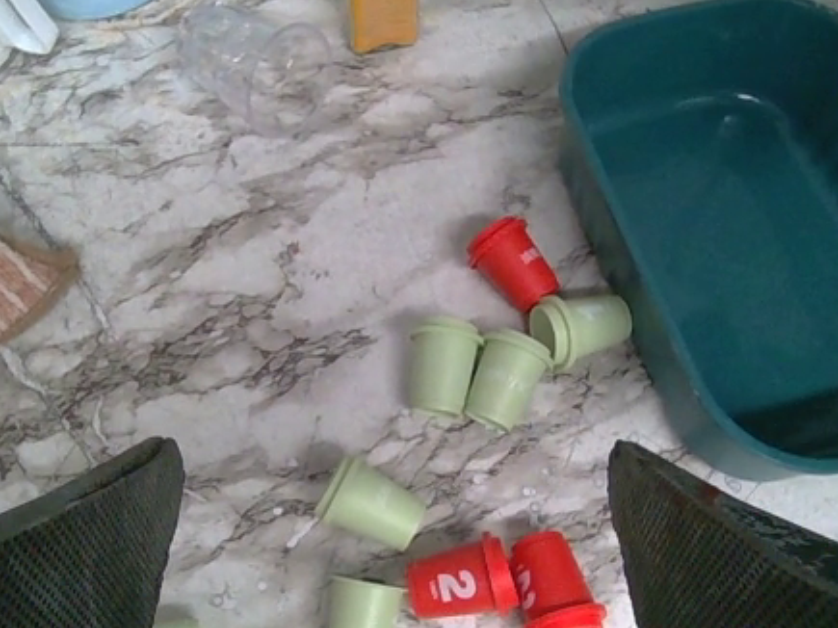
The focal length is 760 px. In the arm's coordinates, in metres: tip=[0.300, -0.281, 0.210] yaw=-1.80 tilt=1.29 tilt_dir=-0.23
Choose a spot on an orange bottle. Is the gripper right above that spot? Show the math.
Orange bottle: at (376, 6)
Where the gripper would land: (383, 577)
Error right in the image: about -0.007 m
Error up in the image: about 0.313 m
Image right, in the arm's axes = (cos(yaw), sin(yaw)) = (cos(-1.80), sin(-1.80)) = (-0.227, -0.974)
Image up, in the arm's axes = (-sin(yaw), cos(yaw)) = (0.974, -0.227)
Move = error right * image right + error up * image up = -0.007 * (-0.227, -0.974) + 0.313 * (0.974, -0.227) = (0.306, -0.064) m
New position = tip + move = (0.300, -0.281) + (0.306, -0.064) = (0.606, -0.345) m
Distance to move = sqrt(0.306^2 + (-0.064)^2) = 0.313 m
Lined up (within 0.02 m)? 0.313 >= 0.02, so no
